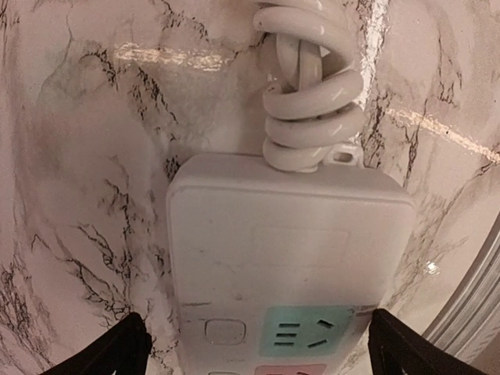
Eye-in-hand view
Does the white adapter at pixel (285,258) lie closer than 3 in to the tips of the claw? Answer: Yes.
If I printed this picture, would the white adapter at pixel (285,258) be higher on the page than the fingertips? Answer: Yes.
